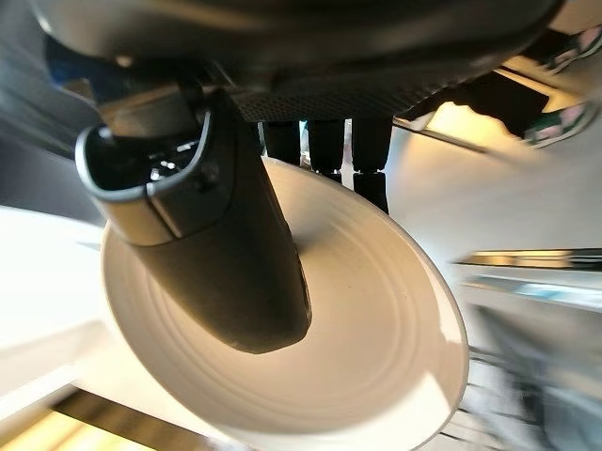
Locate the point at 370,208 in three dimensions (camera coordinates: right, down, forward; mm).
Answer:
(24, -9, 97)

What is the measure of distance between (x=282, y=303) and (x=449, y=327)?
69 mm

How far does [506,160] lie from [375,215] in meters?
1.24

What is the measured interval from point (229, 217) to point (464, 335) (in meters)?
0.10

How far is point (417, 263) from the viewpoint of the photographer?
0.347ft

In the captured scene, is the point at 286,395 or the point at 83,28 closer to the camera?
the point at 83,28

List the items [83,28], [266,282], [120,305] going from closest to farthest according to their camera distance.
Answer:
[83,28] < [266,282] < [120,305]

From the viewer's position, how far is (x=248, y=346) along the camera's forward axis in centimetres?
9.3

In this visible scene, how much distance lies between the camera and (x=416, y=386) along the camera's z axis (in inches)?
5.02

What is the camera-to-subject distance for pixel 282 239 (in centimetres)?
7.6

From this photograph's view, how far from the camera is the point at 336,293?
13.6 cm

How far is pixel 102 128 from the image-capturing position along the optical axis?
0.06 metres

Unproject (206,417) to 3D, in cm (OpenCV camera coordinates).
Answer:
(-5.4, 10.6, 16.5)

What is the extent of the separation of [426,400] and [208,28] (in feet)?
0.48

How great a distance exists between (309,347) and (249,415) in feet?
0.19

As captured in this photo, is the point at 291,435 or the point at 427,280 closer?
the point at 427,280

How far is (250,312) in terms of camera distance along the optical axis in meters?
0.08

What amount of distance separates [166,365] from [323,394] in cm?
9.1

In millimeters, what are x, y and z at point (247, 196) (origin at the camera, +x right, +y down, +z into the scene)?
(-11, -8, 60)

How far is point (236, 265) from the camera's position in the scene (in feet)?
0.22

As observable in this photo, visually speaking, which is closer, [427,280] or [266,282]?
[266,282]

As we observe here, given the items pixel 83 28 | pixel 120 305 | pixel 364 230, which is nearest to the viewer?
pixel 83 28

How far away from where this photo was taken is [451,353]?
0.11m
